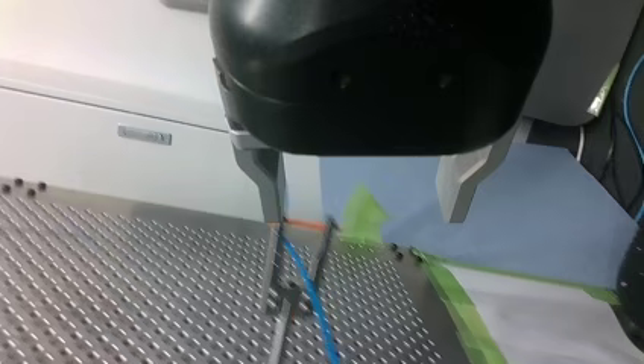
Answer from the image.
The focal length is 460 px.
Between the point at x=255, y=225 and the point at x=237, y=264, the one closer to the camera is the point at x=237, y=264.
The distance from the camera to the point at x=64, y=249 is 0.488 m.
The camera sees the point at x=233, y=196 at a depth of 1.140 m.
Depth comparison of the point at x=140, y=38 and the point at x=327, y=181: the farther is the point at x=140, y=38.
